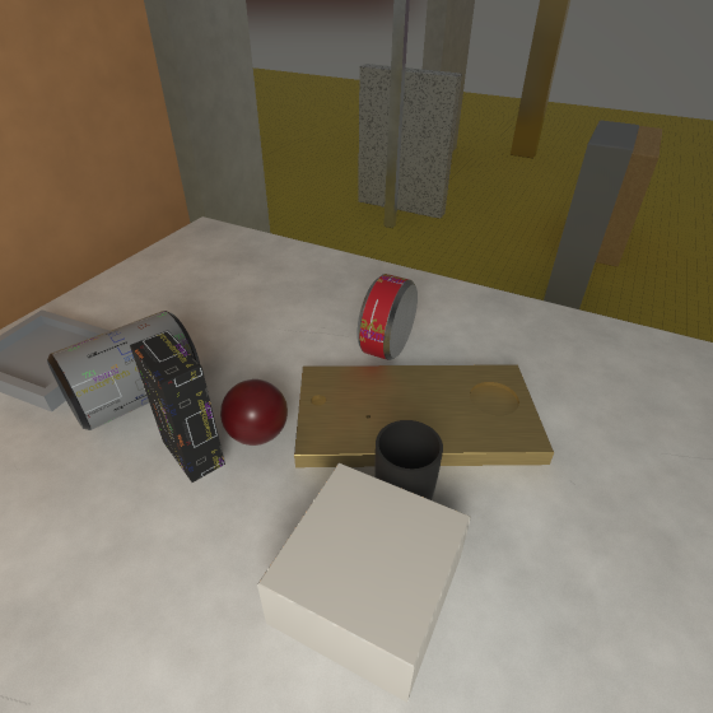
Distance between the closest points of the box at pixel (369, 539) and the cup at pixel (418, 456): 0.3 in
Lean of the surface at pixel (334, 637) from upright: 0°
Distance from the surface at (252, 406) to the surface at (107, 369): 5.1 in
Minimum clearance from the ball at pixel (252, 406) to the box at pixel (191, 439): 0.4 in
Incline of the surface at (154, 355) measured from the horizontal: 0°
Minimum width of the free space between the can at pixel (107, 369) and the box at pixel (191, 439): 1.3 in
